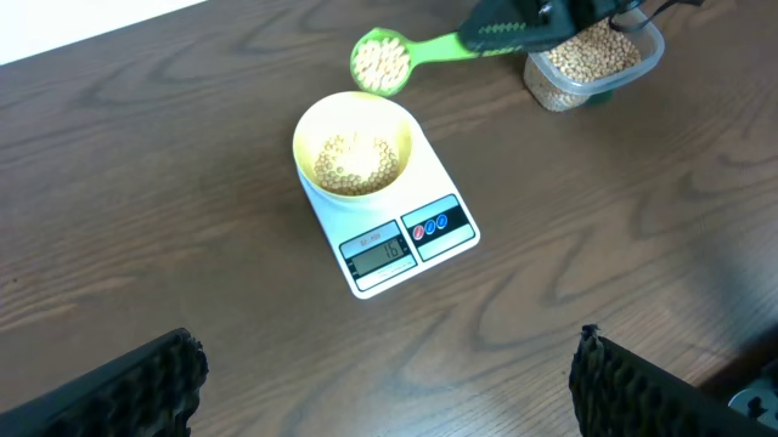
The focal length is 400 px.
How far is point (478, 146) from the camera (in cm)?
49.0
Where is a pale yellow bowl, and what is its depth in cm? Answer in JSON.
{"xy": [353, 113], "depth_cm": 42.3}
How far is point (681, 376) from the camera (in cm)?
40.3
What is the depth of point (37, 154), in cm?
45.5
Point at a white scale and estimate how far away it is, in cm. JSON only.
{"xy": [393, 237], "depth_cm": 42.1}
